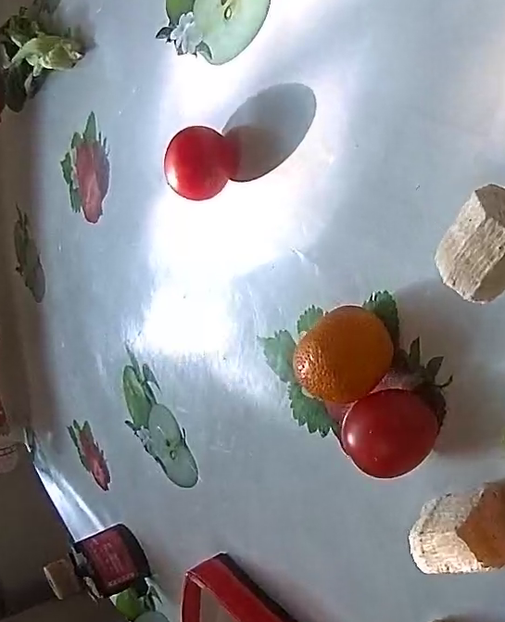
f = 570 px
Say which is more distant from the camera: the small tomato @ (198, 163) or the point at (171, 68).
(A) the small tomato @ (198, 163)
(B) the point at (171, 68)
(B) the point at (171, 68)
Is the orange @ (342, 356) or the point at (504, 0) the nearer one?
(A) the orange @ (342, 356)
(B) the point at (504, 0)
(B) the point at (504, 0)
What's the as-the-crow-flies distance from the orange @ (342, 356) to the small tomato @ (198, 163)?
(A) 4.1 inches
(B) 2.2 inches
(A) 4.1 inches
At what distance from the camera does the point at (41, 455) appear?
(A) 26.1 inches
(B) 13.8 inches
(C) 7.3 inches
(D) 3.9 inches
(A) 26.1 inches
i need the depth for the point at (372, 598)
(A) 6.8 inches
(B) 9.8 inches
(B) 9.8 inches
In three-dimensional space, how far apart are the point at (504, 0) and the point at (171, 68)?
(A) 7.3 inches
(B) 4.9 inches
(A) 7.3 inches
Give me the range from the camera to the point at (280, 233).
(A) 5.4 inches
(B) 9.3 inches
(B) 9.3 inches
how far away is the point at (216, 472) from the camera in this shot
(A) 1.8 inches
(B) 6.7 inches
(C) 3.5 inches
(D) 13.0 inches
(D) 13.0 inches
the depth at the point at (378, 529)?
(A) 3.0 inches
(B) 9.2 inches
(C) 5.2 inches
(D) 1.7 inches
(B) 9.2 inches
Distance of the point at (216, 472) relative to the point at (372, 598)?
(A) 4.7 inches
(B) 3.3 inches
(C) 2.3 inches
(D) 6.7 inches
(A) 4.7 inches
